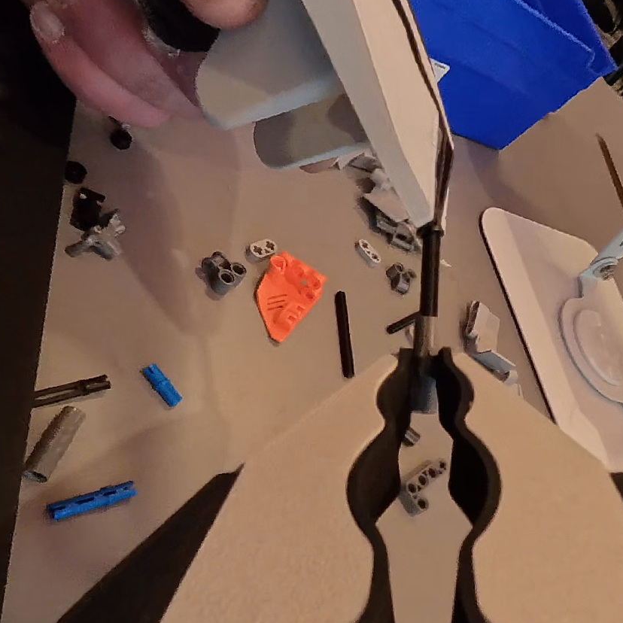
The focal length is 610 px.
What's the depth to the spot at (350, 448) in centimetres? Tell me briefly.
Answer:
Maybe 9.7cm.
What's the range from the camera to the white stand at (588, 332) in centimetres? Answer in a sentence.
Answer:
The white stand at (588, 332) sits about 40.6cm away.
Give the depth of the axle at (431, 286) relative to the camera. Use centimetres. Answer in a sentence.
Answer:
I'd estimate 15.1cm.
